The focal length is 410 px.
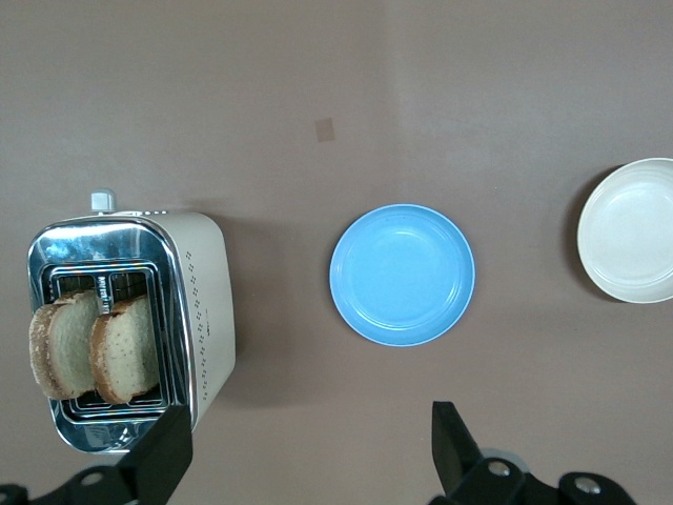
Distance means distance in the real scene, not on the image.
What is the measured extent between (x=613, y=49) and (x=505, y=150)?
19.2cm

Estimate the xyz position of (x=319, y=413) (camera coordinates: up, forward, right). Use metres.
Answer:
(-0.236, 0.611, -0.031)

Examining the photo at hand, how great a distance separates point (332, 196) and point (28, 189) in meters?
0.426

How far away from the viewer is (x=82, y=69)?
1.785ft

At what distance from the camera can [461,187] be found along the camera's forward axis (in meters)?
0.566

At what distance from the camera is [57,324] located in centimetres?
37.2

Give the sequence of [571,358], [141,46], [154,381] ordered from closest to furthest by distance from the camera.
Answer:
[154,381] → [141,46] → [571,358]

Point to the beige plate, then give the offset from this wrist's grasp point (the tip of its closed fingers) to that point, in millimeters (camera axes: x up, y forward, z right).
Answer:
[631,230], offset (98, 393, 413)

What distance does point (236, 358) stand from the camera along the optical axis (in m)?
0.599

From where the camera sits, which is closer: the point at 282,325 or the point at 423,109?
the point at 423,109

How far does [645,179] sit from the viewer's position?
21.93 inches

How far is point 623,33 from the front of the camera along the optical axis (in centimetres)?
53.9

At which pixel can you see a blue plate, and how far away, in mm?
(402,274), 575 mm

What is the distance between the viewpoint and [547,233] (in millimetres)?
575

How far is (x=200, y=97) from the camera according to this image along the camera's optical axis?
54.9cm

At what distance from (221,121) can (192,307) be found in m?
0.270

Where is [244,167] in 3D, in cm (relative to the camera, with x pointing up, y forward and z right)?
(12.3, 56.2, -13.2)

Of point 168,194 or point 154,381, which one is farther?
point 168,194

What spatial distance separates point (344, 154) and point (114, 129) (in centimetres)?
31.8
